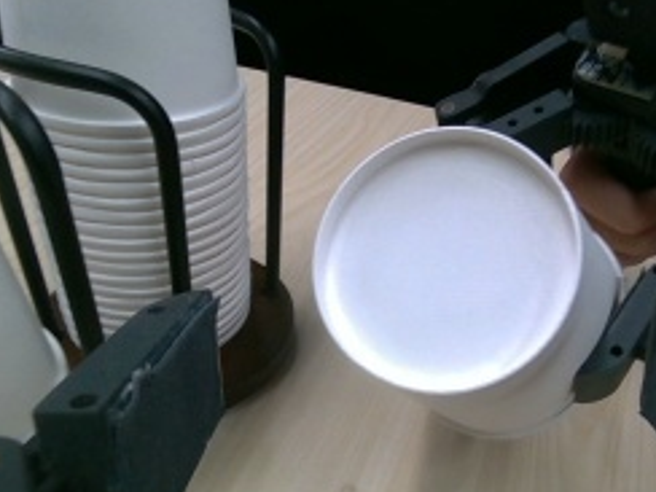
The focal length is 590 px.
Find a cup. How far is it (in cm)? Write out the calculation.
Pixel: (469, 272)
Edges: (397, 387), (539, 159)
Apparent span = √((539 − 397)² + (387 − 159)²) = 269 px
Real span ≈ 5.1 cm
Distance from the camera = focal length × real span / apparent span = 590 × 5.1 / 269 = 11.2 cm
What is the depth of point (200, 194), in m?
0.194
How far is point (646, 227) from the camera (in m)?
0.222
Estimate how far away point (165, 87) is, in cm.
17.0
